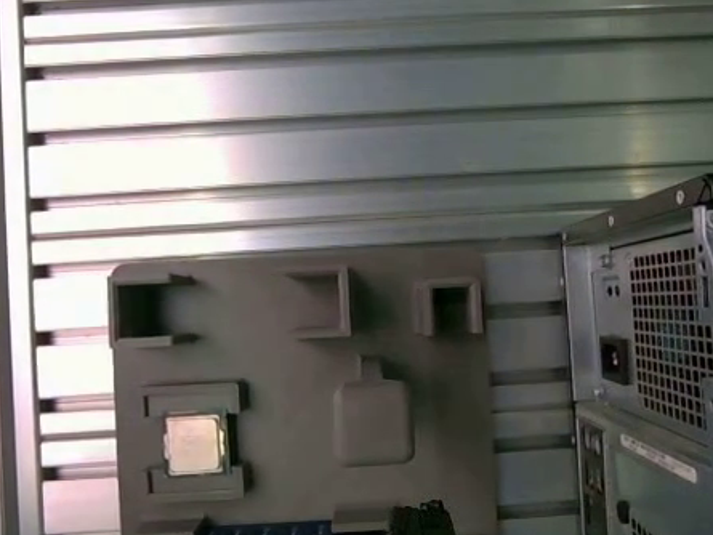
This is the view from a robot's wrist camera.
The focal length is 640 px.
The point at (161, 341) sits 336 mm from the camera.
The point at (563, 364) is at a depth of 375 mm.
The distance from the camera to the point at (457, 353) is 372 mm.
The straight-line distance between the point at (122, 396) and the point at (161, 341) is 63 mm.
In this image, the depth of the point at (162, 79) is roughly 392 mm.
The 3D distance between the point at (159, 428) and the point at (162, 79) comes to 209 mm.
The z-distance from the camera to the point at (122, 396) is 374 mm.
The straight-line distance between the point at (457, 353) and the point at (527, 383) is 47 mm.
